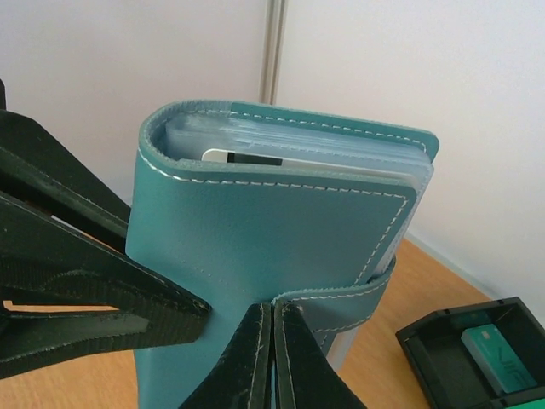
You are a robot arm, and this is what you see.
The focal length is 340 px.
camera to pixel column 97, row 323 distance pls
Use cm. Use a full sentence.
Looking through the camera, pixel column 97, row 323 is about 9.8cm away.
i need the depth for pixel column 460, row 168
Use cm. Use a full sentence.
Measured from the camera, pixel column 460, row 168 is 54.3cm away.
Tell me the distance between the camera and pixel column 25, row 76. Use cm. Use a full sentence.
In this image, the depth of pixel column 25, row 76 is roughly 45.8cm.
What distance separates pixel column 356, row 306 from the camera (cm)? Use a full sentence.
The camera's distance to pixel column 356, row 306 comes out to 10.0cm.
